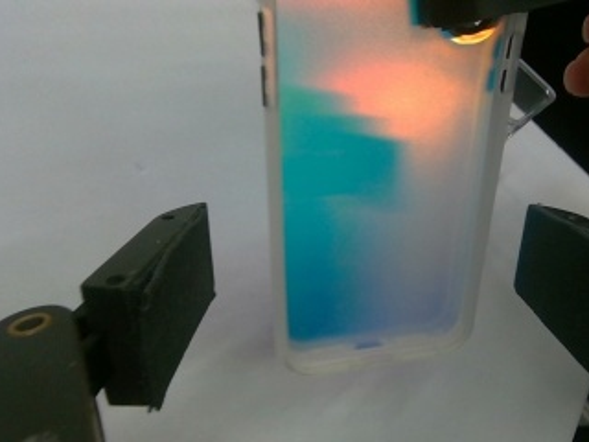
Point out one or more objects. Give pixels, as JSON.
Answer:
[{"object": "case", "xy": [376, 185]}]

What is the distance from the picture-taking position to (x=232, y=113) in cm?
24.5

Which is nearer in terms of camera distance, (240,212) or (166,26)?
(240,212)

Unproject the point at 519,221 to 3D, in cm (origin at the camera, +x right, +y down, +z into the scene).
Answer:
(17.9, 0.1, 30.4)

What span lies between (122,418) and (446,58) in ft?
0.519

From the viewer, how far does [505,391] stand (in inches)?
8.30

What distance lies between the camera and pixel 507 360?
223 millimetres

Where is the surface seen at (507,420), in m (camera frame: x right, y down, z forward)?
(0.112, 0.105, 0.201)

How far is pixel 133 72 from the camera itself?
0.761 feet

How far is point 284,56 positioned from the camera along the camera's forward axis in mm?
111

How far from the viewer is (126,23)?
0.824 feet

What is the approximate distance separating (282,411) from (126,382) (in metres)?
0.105

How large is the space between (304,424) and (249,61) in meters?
0.228

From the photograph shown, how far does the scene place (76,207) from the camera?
17.7 centimetres

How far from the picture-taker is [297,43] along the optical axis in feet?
0.361

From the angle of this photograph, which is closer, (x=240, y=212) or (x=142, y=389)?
(x=142, y=389)

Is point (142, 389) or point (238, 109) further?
point (238, 109)

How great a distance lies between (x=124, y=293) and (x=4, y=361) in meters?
0.017
